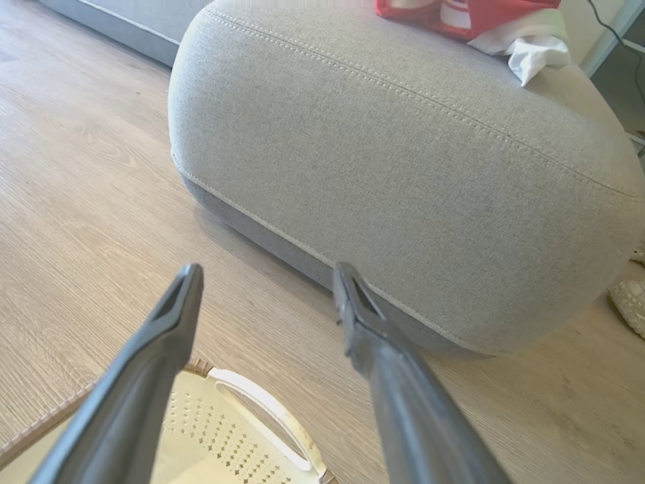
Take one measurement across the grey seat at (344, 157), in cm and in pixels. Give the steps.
Physical size ≈ 54.3 cm
Edges: (169, 102), (631, 249)
Size in pixels = √((631 - 169)² + (249 - 102)²) = 485 px
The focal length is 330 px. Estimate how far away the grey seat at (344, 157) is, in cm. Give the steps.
Depth = focal length · physical size / size in pixels = 330 · 54.3 / 485 = 36.9 cm
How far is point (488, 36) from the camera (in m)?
0.332
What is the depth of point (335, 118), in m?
0.343
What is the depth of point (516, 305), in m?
0.341
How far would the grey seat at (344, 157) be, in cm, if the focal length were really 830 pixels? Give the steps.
Depth = focal length · physical size / size in pixels = 830 · 54.3 / 485 = 92.9 cm
